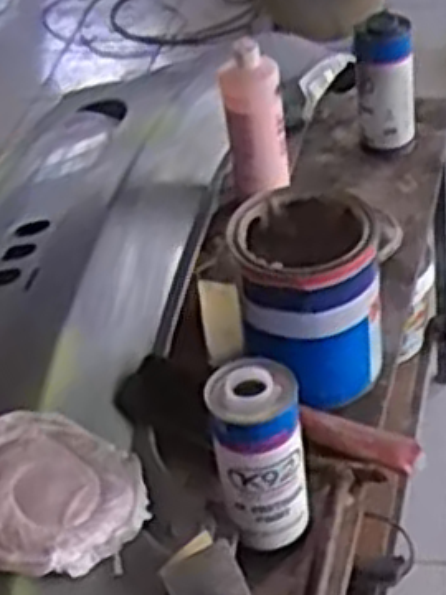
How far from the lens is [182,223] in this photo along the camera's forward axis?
1388mm

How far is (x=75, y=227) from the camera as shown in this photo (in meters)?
1.375

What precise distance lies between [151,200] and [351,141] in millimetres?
430

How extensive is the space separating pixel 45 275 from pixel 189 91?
0.449 m

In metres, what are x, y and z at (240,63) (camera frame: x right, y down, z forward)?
(0.022, -0.302, 1.366)

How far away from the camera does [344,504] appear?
43.70 inches

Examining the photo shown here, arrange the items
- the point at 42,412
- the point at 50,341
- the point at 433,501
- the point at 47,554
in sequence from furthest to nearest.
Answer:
1. the point at 433,501
2. the point at 50,341
3. the point at 42,412
4. the point at 47,554

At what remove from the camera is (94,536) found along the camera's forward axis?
98.6 centimetres

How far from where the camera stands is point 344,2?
2742 millimetres

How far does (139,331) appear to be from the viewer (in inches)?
47.85

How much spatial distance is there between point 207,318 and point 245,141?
0.863 feet

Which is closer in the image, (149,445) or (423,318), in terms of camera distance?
(149,445)

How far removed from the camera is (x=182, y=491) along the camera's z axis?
3.623 feet

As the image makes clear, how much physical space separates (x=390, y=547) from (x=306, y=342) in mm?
525

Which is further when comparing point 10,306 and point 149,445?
point 10,306

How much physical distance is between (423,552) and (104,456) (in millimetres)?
831

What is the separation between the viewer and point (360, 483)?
113.0 centimetres

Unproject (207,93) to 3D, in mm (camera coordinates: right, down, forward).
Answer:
(-24, -314, 1629)

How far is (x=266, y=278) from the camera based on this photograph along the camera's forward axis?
3.728 feet

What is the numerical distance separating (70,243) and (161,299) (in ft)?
0.547

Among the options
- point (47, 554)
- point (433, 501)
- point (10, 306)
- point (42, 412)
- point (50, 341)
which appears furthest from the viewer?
point (433, 501)

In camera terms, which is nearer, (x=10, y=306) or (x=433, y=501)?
(x=10, y=306)

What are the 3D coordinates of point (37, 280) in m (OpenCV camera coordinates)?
(-0.226, -0.022, 1.321)
